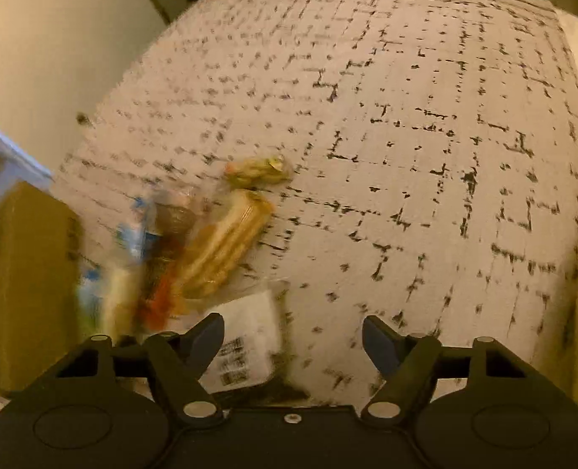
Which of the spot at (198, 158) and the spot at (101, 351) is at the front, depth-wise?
the spot at (101, 351)
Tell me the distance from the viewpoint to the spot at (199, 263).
about 7.4 in
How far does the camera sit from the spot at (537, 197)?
about 6.2 in
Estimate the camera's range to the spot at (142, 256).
about 7.5 in
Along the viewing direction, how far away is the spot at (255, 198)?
about 7.8 in
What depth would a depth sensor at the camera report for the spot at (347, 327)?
about 6.6 in
